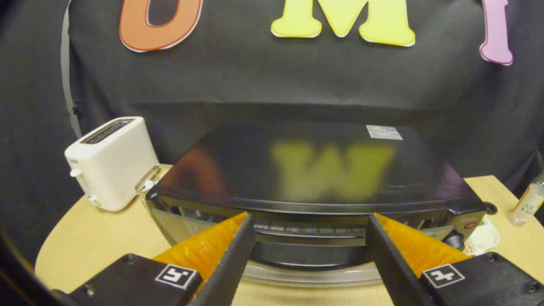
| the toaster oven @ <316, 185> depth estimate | 20 centimeters |
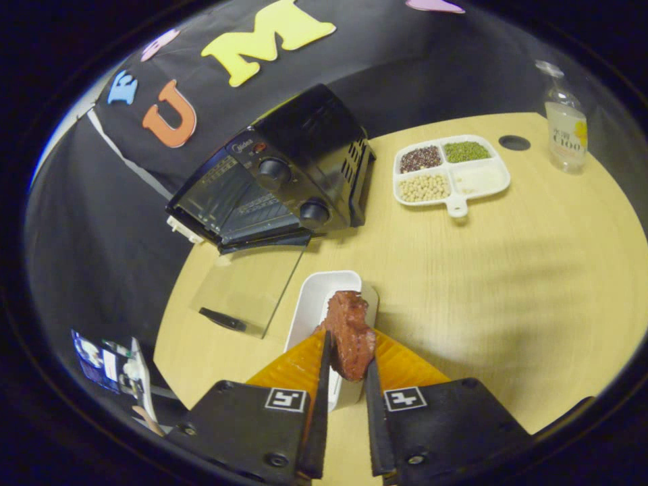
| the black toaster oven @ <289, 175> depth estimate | 21 centimeters |
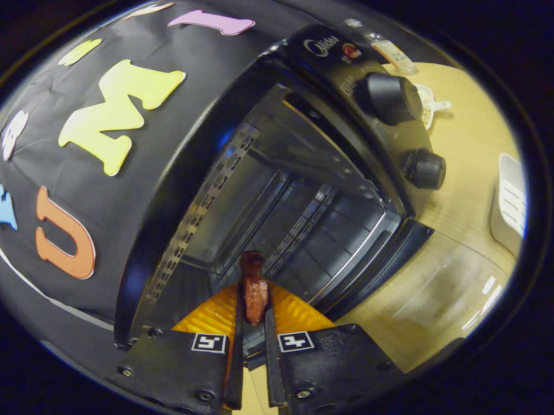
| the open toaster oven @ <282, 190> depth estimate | 31 centimeters |
